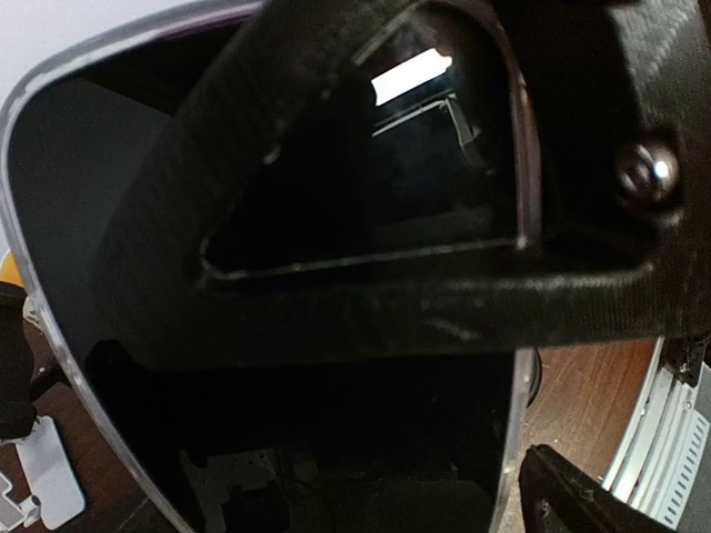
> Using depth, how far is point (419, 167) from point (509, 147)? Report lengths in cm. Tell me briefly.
The direct distance between point (419, 167) and point (509, 147) works out to 1.2 centimetres.
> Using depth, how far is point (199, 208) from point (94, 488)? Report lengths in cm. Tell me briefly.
The direct distance between point (199, 208) and point (94, 488) works out to 39.3 centimetres.
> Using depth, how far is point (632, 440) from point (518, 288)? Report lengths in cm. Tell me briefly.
The direct distance between point (632, 440) and point (518, 288) works out to 41.8 centimetres.
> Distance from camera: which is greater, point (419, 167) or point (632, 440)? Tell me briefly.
Comparing point (632, 440) and point (419, 167), the more distant object is point (632, 440).
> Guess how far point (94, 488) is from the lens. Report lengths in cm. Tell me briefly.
The z-distance from the camera to point (94, 488) is 25.7 centimetres.
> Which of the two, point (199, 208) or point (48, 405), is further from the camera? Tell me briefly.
Of point (199, 208) and point (48, 405), the more distant from the viewpoint is point (48, 405).
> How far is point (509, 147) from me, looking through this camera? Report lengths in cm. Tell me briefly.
The distance between the lens and point (509, 147) is 4.2 centimetres.
